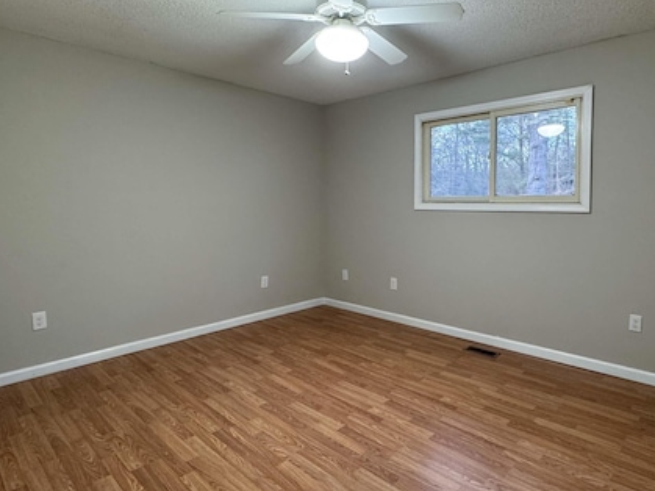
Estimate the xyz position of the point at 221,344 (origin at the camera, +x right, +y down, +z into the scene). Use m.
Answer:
(-0.89, 0.83, 3.54)

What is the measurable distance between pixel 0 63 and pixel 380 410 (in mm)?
3278

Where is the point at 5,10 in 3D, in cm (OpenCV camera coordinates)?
(-188, -140, 238)

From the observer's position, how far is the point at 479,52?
9.17 feet

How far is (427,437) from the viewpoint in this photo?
6.94 ft

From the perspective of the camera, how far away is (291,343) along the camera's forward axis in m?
3.55

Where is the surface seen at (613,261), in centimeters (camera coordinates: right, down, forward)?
(203, 11, 262)

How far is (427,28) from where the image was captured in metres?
2.41

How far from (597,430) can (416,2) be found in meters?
2.55

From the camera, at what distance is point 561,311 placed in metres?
2.91

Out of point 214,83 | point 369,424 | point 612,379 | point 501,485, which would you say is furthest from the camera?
point 214,83

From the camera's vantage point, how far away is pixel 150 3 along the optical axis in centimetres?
223

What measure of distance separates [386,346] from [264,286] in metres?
1.51

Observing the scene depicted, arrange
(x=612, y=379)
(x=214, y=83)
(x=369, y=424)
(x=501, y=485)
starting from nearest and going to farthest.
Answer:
(x=501, y=485)
(x=369, y=424)
(x=612, y=379)
(x=214, y=83)

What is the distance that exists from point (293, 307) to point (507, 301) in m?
2.31

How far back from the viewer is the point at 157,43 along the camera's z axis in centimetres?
282

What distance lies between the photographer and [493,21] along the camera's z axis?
2.28 metres

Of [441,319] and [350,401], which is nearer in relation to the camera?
[350,401]

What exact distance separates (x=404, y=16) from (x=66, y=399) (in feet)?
9.73

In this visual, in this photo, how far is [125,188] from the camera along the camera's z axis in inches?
128

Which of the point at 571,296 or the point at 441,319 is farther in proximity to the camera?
the point at 441,319

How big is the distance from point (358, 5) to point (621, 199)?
7.19 feet
